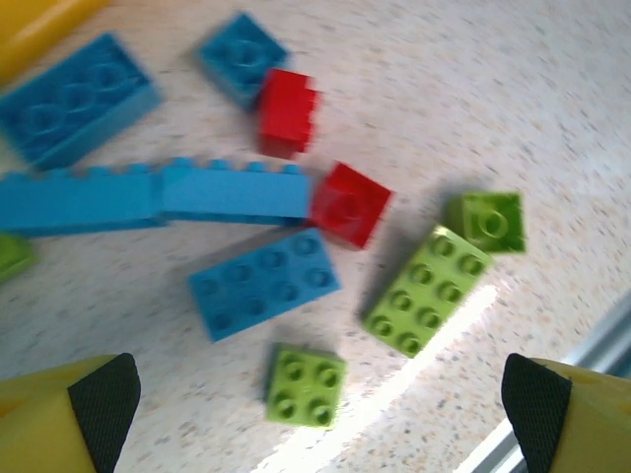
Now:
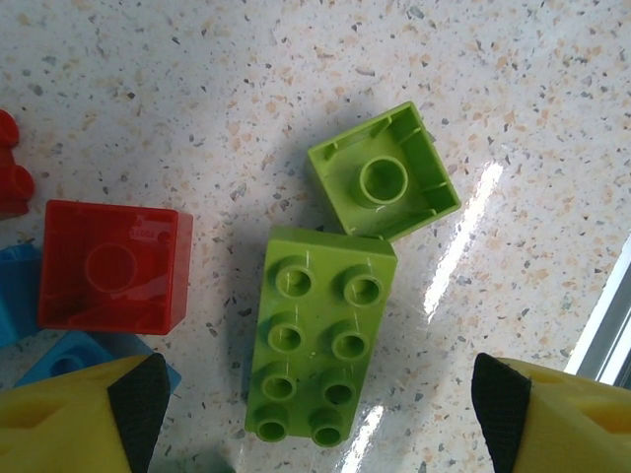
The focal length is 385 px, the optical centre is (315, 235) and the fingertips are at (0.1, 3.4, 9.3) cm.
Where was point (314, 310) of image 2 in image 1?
[442, 269]
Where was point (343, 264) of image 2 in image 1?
[470, 251]
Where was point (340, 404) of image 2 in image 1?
[431, 328]
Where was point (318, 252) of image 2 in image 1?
[460, 240]
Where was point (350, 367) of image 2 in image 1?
[447, 307]
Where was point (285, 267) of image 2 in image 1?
[443, 239]
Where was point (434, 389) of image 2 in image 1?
[465, 358]
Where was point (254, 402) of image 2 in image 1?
[384, 308]
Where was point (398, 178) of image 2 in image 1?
[496, 227]
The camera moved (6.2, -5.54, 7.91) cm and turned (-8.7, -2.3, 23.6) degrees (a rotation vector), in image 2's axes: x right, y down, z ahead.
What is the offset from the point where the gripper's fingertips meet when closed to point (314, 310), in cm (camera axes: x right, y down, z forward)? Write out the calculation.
Same point in image 1: (442, 269)
Lens distortion: small
Corrected for the turn = (442, 269) rotated by (8.7, 2.3, -23.6) degrees = (451, 154)
Shift in y = 154 − 310 = -156 px
Pixels from centre = 154 − 235 = -81 px
Depth = (focal length × move down − pixels from centre × move ahead) ÷ shift = (385 × (-5.54) − (-81) × 7.91) ÷ (-156) = (-2132.9 − (-640.71)) ÷ (-156) = -1492.19 ÷ (-156) = 9.6 cm
Right of the camera = (x − centre x) × depth ÷ focal length = (314 − 315) × 9.6 ÷ 385 = 0.0 cm
Down from the camera = (y − centre y) × depth ÷ focal length = (310 − 235) × 9.6 ÷ 385 = 1.9 cm
Offset = (right, down, depth) − fingertips = (0.0, 1.9, 9.6) − (0.1, 3.4, 9.3) = (-0.1, -1.5, 0.3) cm
Would the fingertips close on that exact spot? maybe
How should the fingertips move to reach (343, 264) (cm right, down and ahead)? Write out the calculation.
Same point in image 1: (470, 251)
Lens distortion: small
Corrected for the turn = (470, 251) rotated by (8.7, 2.3, -23.6) degrees = (472, 125)
Shift in y = 125 − 264 = -139 px
Pixels from centre = 125 − 235 = -110 px
Depth = (focal length × move down − pixels from centre × move ahead) ÷ shift = (385 × (-5.54) − (-110) × 7.91) ÷ (-139) = (-2132.9 − (-870.1)) ÷ (-139) = -1262.8 ÷ (-139) = 9.1 cm
Right of the camera = (x − centre x) × depth ÷ focal length = (343 − 315) × 9.1 ÷ 385 = 0.7 cm
Down from the camera = (y − centre y) × depth ÷ focal length = (264 − 235) × 9.1 ÷ 385 = 0.7 cm
Offset = (right, down, depth) − fingertips = (0.7, 0.7, 9.1) − (0.1, 3.4, 9.3) = (0.6, -2.7, -0.2) cm
Would the fingertips close on that exact spot? no
